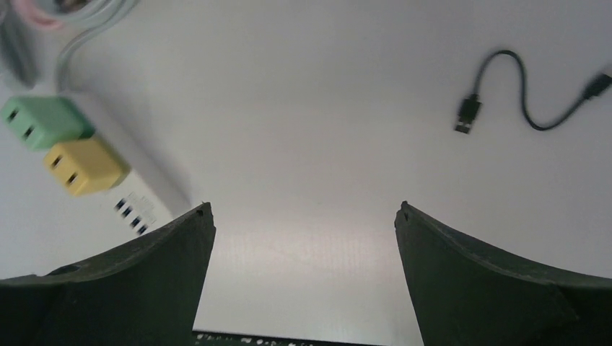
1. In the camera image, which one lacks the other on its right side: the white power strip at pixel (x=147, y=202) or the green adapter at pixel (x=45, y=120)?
the white power strip
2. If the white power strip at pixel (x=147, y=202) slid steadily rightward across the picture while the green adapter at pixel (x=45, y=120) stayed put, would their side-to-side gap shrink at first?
no
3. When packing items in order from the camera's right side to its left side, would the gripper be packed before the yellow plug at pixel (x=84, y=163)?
yes
